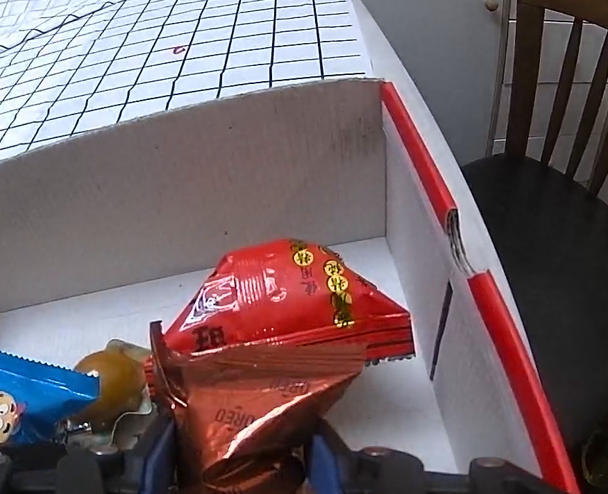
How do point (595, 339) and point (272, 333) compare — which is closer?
point (272, 333)

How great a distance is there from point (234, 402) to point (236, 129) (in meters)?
0.157

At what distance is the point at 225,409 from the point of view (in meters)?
0.126

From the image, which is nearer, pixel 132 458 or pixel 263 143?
pixel 132 458

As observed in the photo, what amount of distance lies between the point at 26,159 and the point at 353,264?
19.0 cm

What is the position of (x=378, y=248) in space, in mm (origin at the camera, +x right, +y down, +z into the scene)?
(44, 1, 307)

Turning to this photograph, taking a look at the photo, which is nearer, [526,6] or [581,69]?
[526,6]

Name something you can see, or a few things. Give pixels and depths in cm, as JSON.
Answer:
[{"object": "crinkly copper-brown Oreo packet", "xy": [252, 447], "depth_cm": 11.8}]

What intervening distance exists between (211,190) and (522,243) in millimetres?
565

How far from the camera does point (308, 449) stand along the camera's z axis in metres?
0.121

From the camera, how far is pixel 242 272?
0.209 meters

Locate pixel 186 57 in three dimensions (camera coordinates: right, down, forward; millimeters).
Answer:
(-121, -207, 521)

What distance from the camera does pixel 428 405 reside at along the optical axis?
0.238 meters

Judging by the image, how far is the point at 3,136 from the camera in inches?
18.63

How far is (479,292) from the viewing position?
156 millimetres

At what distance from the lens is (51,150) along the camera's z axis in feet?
0.774

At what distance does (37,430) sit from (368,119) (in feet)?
0.684

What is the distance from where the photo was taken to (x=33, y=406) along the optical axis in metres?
0.177
